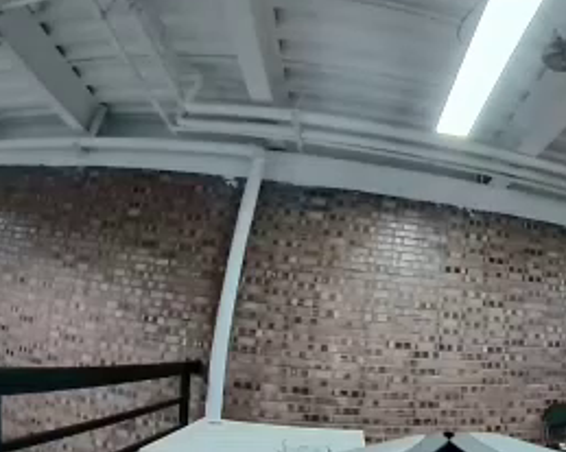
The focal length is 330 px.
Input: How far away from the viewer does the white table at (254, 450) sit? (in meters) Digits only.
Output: 1.15
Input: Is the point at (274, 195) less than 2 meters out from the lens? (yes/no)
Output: No
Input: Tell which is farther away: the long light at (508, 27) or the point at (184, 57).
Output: point at (184, 57)
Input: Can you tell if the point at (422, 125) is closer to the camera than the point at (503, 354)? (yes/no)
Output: No
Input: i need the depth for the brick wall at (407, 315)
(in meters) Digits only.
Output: 2.22
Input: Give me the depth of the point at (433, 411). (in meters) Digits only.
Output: 1.93
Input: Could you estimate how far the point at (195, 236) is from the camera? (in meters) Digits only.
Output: 2.71
